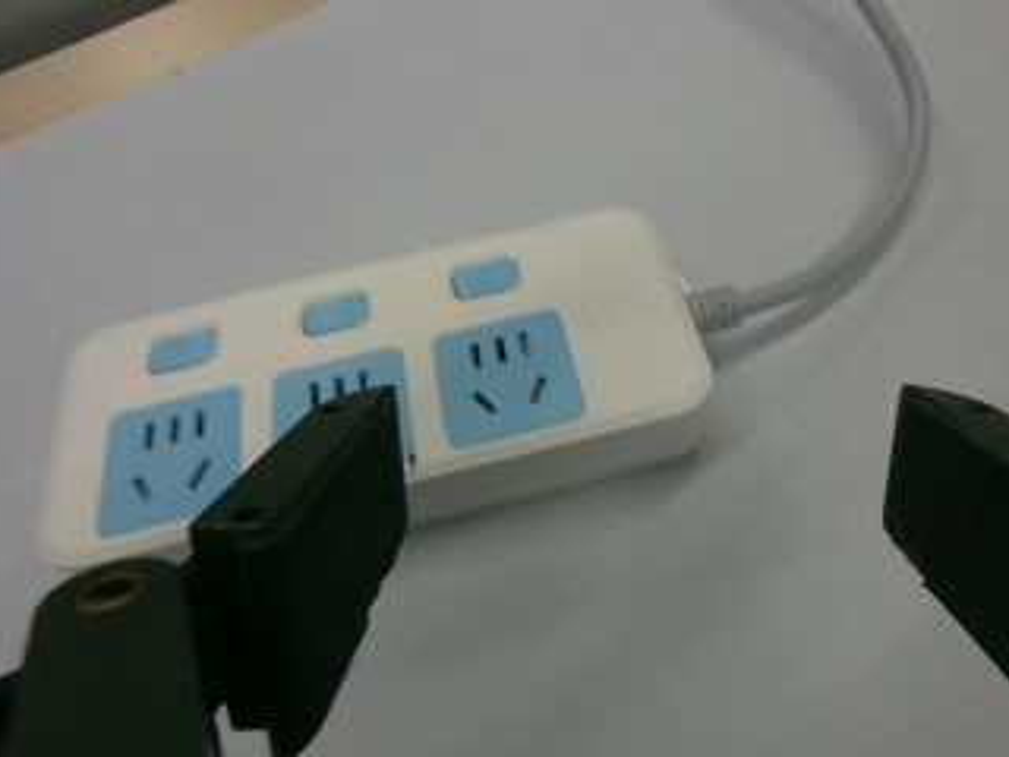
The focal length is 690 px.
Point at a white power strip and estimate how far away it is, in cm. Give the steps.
Pixel: (524, 329)
Endpoints: (47, 476), (691, 322)
Span in pixels = sqrt((691 - 47)^2 + (476 - 322)^2) = 662 px
Real span: about 16.6 cm
Depth = focal length * real span / span in pixels = 690 * 16.6 / 662 = 17.3 cm
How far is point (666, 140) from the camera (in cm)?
26.0
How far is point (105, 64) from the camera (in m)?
0.311
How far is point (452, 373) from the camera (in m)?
0.174
